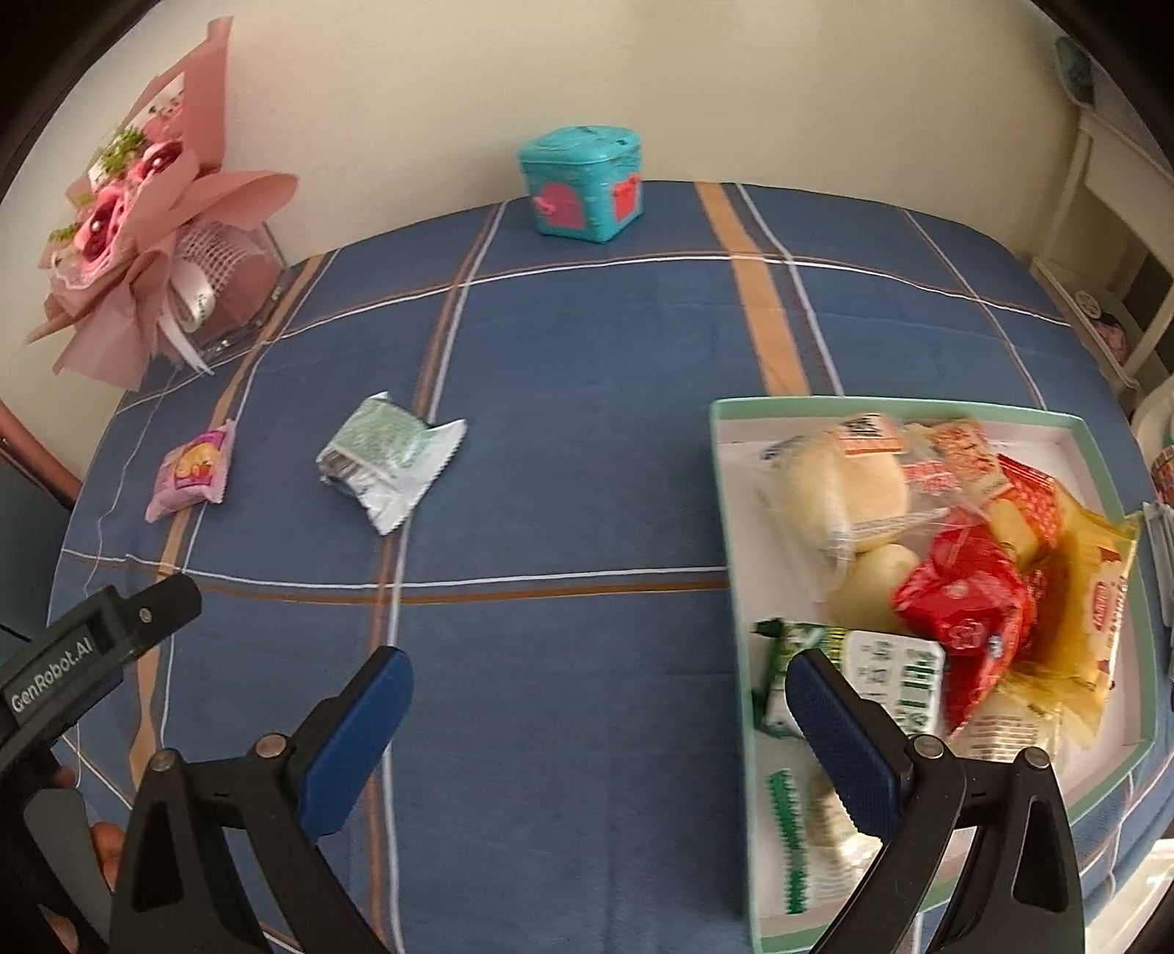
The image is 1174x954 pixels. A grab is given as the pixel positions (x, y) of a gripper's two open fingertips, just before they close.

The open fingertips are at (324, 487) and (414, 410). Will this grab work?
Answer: Yes

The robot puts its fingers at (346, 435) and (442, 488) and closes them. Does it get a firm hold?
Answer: Yes

